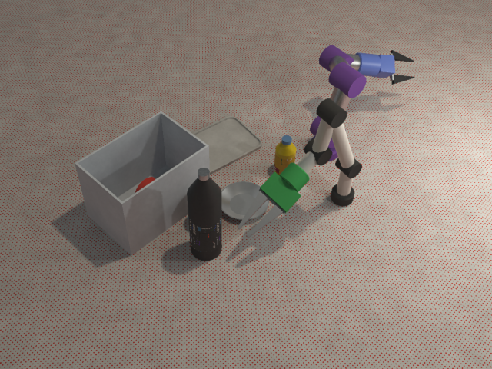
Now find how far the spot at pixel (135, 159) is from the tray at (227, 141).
Approximately 0.34 m.

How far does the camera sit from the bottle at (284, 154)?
Approximately 1.89 m.

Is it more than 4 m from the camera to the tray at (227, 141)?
No.

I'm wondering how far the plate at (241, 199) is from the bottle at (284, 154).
Approximately 0.19 m.

